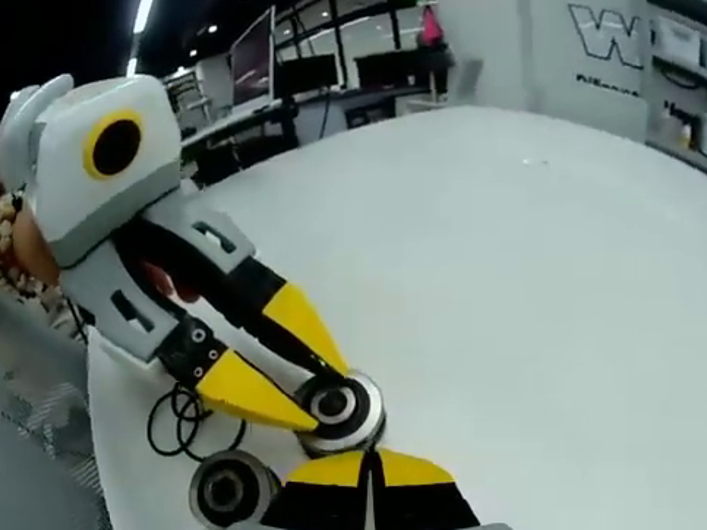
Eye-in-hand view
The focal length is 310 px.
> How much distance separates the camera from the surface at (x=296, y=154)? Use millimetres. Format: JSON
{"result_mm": 571}
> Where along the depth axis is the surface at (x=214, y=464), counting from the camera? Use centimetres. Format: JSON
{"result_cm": 10.2}
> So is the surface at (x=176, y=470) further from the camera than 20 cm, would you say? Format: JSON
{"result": false}
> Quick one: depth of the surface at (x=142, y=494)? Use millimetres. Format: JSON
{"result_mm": 104}
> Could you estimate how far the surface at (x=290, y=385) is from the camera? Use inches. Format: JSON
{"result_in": 6.1}
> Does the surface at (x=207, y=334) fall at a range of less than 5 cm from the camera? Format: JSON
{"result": false}
